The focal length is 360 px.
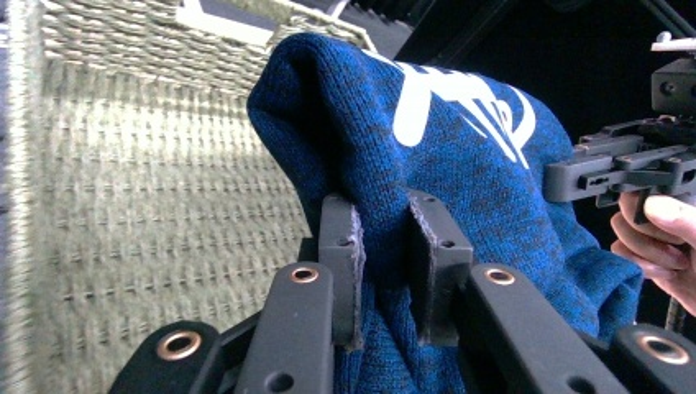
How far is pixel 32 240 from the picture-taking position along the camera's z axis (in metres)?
0.12

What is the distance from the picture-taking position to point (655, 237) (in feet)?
0.81

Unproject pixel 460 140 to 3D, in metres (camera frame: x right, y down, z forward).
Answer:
(0.045, -0.023, 0.144)

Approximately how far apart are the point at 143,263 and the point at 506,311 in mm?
247

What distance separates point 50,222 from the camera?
224 millimetres

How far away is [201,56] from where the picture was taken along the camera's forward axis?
1.046 ft

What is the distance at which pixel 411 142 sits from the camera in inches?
5.03

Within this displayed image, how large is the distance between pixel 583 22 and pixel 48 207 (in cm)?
170.8

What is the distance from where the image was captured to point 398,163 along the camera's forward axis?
96mm

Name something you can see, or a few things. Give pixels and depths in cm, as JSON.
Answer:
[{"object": "sweater", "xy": [427, 140], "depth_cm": 13.4}]

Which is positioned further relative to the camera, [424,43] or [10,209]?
[424,43]

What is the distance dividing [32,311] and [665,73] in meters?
0.35

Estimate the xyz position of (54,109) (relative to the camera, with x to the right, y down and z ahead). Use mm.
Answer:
(-217, -65, 261)

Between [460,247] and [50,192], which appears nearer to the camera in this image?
[460,247]

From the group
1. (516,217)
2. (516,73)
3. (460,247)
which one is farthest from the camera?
(516,73)

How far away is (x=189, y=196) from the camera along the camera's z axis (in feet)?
0.93

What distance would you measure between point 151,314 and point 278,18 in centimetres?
25.6

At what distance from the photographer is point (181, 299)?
24.2 centimetres
